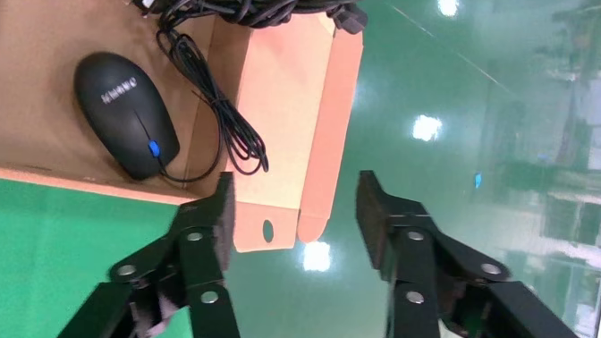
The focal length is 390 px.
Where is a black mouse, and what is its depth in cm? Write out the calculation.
Position in the image: (121, 102)
Edge pixels: (90, 55), (162, 167)
Apparent size = √((162 − 90)² + (167 − 55)²) = 133 px
Real size ≈ 10.4 cm
Depth = focal length × real size / apparent size = 390 × 10.4 / 133 = 30.5 cm
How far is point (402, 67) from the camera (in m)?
0.593
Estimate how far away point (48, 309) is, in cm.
30.6
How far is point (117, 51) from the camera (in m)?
0.320
